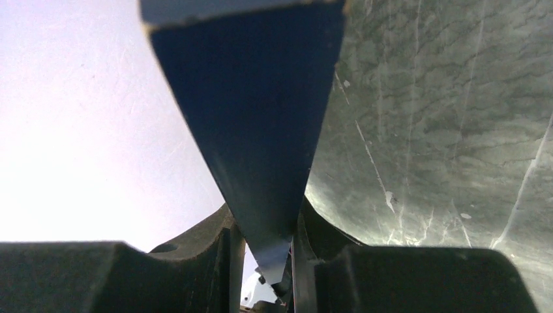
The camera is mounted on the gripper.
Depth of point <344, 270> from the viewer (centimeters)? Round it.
4
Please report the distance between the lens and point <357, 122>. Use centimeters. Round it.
27
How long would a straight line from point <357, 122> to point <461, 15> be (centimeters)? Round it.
13
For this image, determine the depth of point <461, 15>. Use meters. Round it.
0.14
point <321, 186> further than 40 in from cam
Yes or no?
no
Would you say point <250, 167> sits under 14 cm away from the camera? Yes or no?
yes
